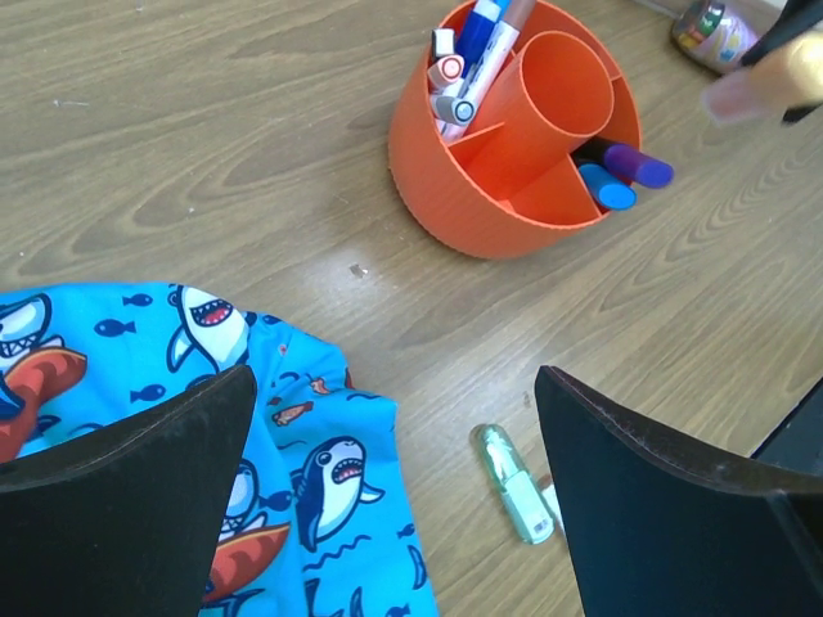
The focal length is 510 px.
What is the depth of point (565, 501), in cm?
12.4
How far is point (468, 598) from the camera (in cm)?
32.8
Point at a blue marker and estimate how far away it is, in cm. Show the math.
Pixel: (607, 189)
Opposite edges: (579, 170), (629, 206)
Size in the image = √((629 - 579)² + (206 - 170)²) = 62 px
True size ≈ 3.6 cm
Distance from the camera = focal length · true size / size in the image = 510 · 3.6 / 62 = 29.6 cm
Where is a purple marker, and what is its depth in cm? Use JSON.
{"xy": [624, 161], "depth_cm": 28.8}
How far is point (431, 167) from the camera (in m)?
0.28
